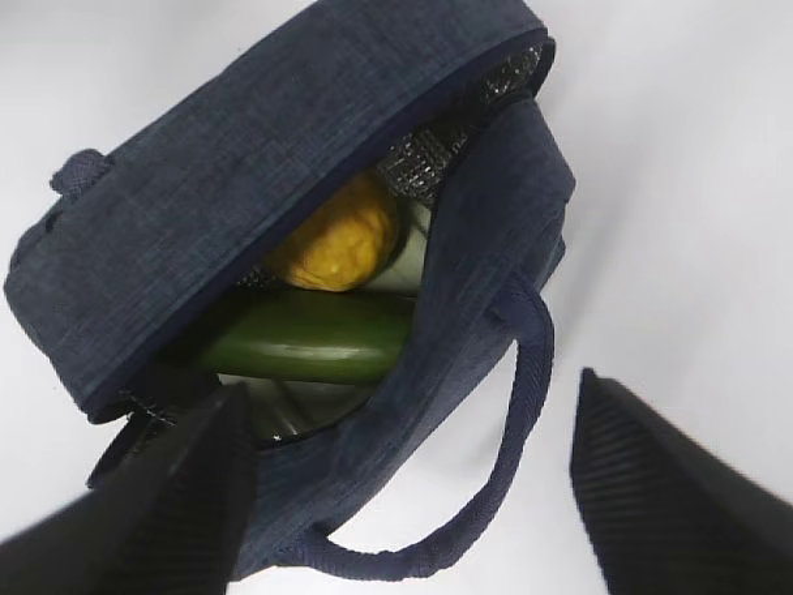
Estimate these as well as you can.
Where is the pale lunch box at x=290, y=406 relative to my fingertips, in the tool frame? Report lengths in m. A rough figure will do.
Left: 0.05 metres, down: 0.10 metres and forward: 0.14 metres
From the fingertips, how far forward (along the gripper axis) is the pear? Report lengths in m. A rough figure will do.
0.15 metres
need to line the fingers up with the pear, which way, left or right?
Left
